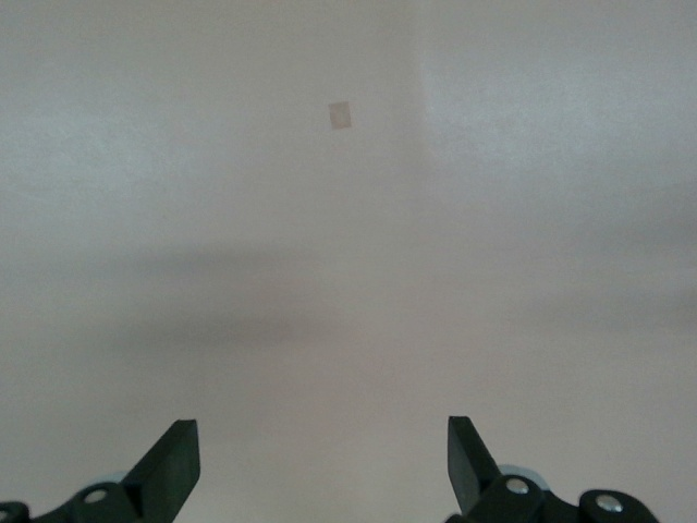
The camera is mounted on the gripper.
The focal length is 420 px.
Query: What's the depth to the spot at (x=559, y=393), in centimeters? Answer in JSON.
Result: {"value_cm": 55.6}
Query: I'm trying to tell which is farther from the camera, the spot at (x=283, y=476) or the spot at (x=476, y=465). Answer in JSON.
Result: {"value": "spot at (x=283, y=476)"}
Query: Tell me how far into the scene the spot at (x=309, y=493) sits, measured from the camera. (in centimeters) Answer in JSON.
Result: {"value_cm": 59.3}
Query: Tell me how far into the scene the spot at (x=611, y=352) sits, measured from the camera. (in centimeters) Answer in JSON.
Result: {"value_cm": 54.4}
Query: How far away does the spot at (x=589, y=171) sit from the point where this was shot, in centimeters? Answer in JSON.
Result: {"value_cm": 50.2}
